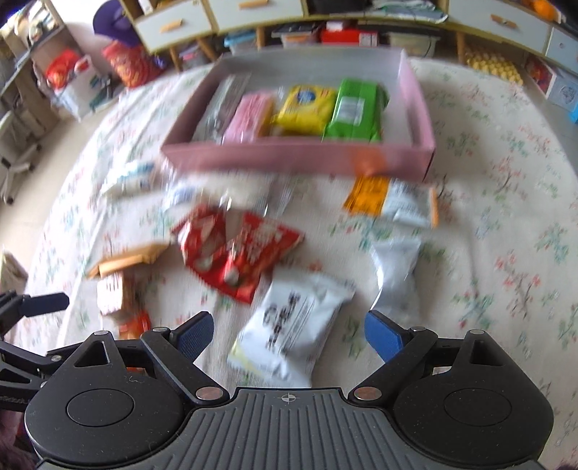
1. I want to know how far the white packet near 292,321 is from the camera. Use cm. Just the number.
17.1
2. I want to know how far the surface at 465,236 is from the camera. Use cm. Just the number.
18.9
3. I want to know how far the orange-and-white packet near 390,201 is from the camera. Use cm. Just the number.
19.4
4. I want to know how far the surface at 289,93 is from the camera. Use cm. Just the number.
26.4
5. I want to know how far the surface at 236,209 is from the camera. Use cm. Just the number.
22.1
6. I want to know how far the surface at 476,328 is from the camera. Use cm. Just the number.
15.8
